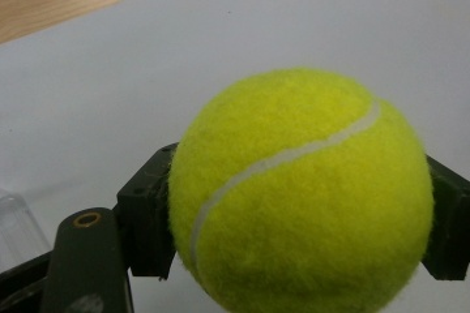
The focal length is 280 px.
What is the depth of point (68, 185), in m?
0.193
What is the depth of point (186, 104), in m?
0.227
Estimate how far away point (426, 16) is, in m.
0.313
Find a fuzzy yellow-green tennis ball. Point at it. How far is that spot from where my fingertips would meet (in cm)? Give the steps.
Where the fingertips would meet: at (281, 161), depth ≈ 11.2 cm
Fuzzy yellow-green tennis ball: at (300, 196), depth ≈ 5.5 cm
Forward = object depth - fingertip depth = 5.5 - 11.2 = -5.7 cm
Right of the fingertips ≈ -0.1 cm
Down from the fingertips ≈ 0.6 cm
Straight-line distance = sqrt(forward^2 + right^2 + down^2) = sqrt((-5.7)^2 + (-0.1)^2 + 0.6^2) = 5.7 cm
